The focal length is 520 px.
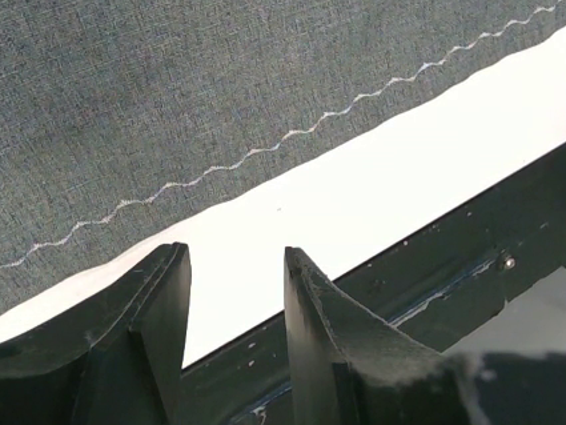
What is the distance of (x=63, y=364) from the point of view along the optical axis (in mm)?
62

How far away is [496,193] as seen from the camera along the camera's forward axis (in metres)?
0.385

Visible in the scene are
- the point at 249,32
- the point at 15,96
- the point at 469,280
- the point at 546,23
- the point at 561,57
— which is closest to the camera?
the point at 15,96

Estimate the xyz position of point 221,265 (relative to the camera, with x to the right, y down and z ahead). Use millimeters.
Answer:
(-34, 29, 287)

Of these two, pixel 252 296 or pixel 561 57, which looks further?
pixel 561 57

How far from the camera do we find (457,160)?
0.347 meters

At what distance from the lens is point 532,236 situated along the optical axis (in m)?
0.431

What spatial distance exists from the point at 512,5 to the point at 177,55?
206mm

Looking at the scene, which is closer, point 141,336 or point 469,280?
point 141,336

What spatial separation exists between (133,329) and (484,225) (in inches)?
13.96

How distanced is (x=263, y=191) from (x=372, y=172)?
0.239 feet

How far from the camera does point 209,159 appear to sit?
251mm

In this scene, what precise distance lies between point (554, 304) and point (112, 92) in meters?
0.456

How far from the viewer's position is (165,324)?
0.357 feet

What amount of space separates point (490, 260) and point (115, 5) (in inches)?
13.17

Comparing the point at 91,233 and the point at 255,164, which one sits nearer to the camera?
the point at 91,233

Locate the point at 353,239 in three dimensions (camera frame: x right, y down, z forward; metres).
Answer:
(0.044, 0.016, 0.331)

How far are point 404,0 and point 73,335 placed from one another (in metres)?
0.248

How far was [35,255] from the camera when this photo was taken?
228 mm

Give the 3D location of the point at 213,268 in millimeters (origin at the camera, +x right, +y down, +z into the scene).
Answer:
(-38, 30, 285)

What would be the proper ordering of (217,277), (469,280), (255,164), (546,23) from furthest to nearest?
(469,280), (546,23), (217,277), (255,164)

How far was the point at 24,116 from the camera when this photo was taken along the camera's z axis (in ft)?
0.657

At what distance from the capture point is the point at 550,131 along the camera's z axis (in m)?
0.384
